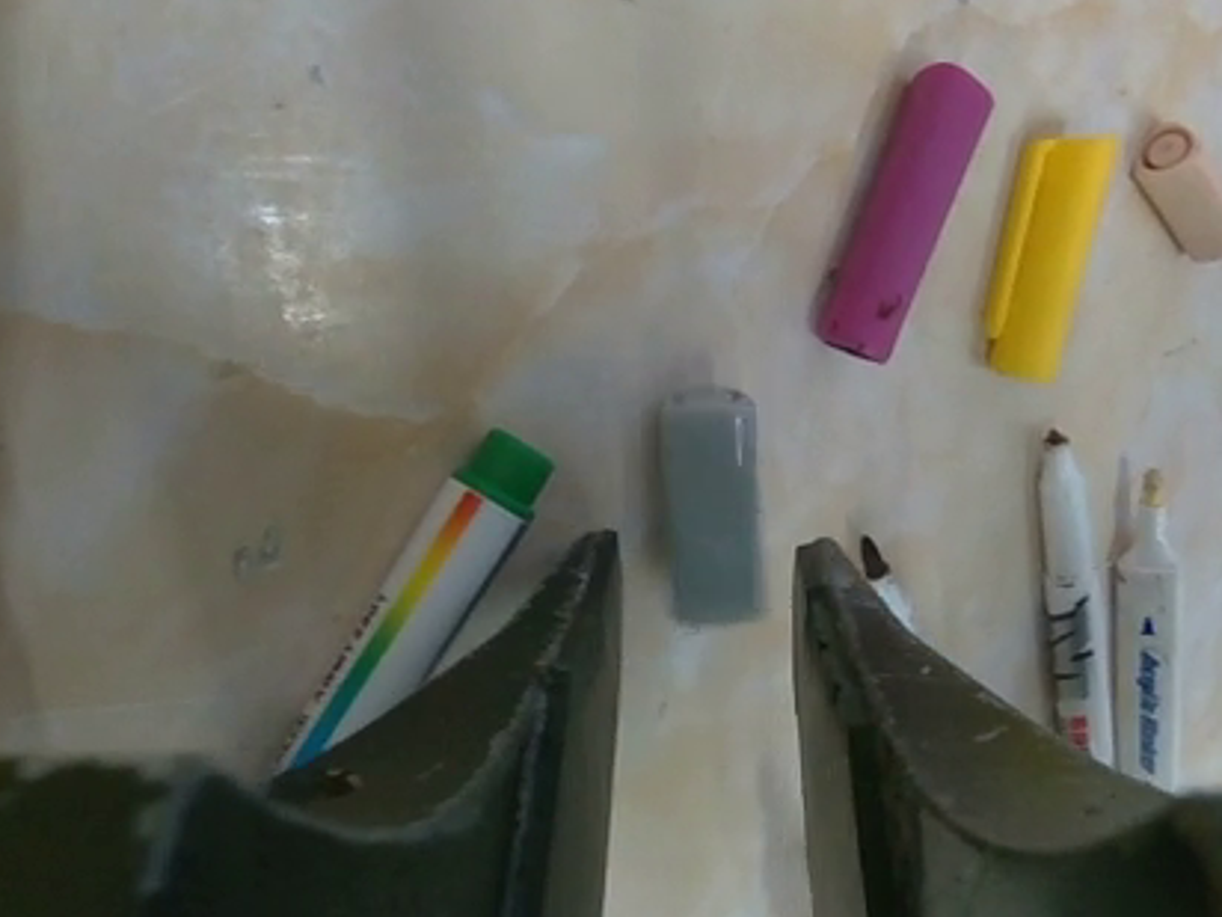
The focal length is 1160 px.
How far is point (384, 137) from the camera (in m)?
0.123
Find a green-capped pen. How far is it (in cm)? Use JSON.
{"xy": [428, 592], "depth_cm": 12.9}
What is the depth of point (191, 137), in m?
0.111
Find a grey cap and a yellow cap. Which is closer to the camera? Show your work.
Grey cap: pixel (710, 503), depth ≈ 15.4 cm
Yellow cap: pixel (1048, 253), depth ≈ 18.7 cm
Compare the depths: 15.4 < 18.7
Answer: grey cap
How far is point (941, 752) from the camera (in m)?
0.081
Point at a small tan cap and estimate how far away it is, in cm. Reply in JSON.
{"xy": [1190, 188], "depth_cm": 21.1}
